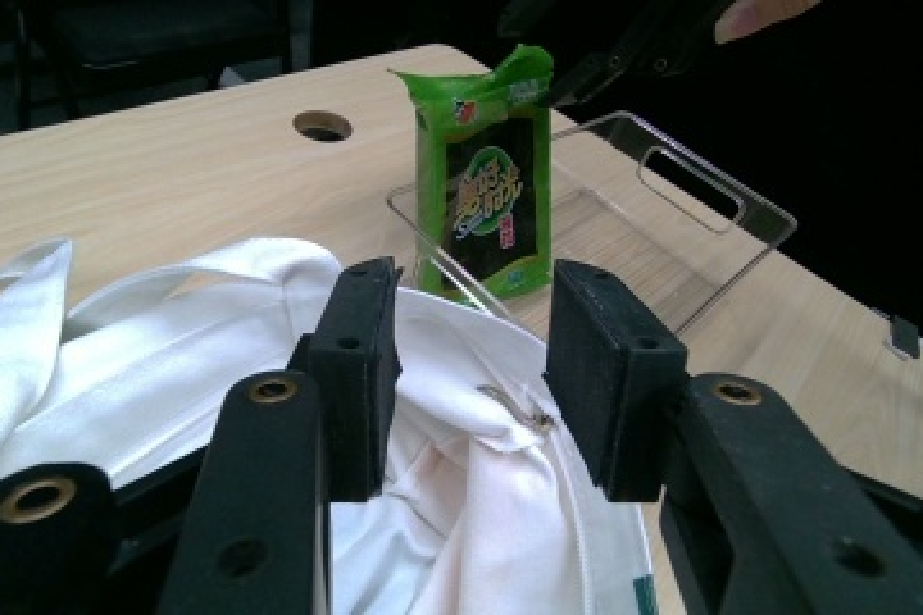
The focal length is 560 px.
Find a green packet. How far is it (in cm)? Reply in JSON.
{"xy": [480, 114], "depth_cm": 29.5}
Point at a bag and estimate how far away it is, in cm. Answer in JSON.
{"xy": [488, 534], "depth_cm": 22.0}
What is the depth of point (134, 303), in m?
0.210
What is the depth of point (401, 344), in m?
0.251
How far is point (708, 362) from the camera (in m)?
0.385
